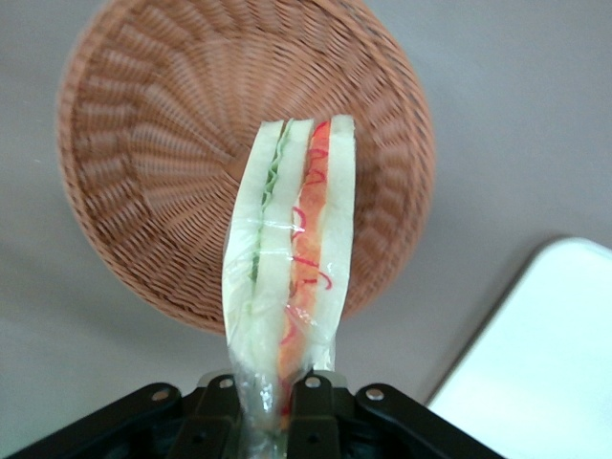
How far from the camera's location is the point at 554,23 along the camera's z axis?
10.93 inches

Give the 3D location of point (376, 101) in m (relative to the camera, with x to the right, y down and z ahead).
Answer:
(0.052, -0.101, 0.282)

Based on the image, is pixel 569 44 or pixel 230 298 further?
pixel 569 44

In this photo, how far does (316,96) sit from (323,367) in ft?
0.751

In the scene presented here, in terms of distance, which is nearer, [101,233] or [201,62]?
[201,62]

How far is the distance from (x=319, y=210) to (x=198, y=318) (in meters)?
0.225

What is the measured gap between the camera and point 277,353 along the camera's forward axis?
0.128 meters

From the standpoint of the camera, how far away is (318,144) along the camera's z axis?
177mm

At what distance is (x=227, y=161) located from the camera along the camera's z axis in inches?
12.71

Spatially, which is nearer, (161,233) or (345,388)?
(345,388)

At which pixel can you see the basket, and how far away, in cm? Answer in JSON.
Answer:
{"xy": [116, 190], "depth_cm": 32.6}

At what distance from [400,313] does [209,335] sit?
20.6 centimetres

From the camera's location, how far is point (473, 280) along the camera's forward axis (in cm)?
35.6

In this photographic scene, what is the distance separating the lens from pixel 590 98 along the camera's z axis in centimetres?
29.3

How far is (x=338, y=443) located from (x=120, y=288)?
1.226 ft

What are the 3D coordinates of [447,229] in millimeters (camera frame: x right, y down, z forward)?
(127, -4, 341)

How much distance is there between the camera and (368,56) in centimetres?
25.2

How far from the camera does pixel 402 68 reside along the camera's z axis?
245 millimetres
